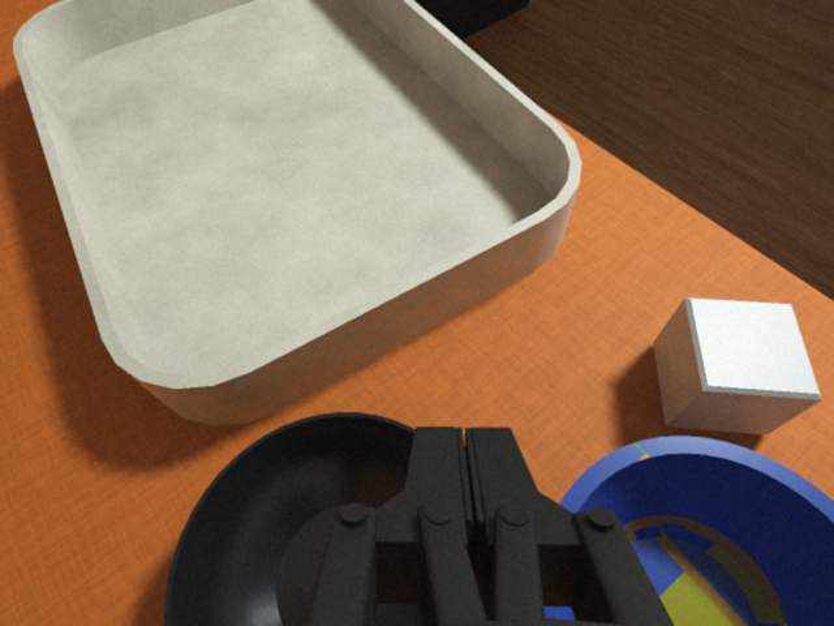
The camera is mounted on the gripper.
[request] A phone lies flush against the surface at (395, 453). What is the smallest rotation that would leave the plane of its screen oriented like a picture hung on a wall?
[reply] 34°.
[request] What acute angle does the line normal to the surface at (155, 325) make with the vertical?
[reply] 0°.
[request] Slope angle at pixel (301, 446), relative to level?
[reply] 62°.
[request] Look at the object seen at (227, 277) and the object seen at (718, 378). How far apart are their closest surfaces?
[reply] 5.2cm.
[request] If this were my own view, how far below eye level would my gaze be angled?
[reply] 58°.
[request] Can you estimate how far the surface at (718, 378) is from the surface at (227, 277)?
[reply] 18.3cm.
